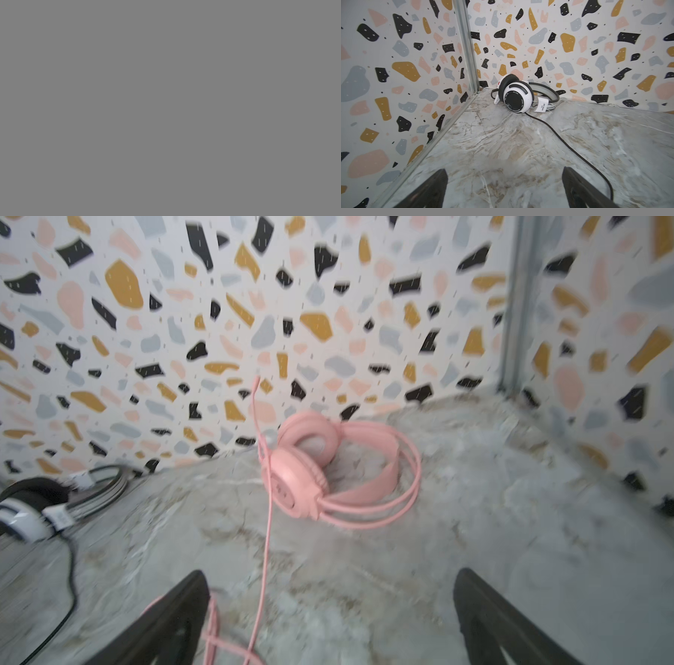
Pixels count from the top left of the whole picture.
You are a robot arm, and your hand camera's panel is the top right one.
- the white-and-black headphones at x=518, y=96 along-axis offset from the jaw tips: 10.4 inches
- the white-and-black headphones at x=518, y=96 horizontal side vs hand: right
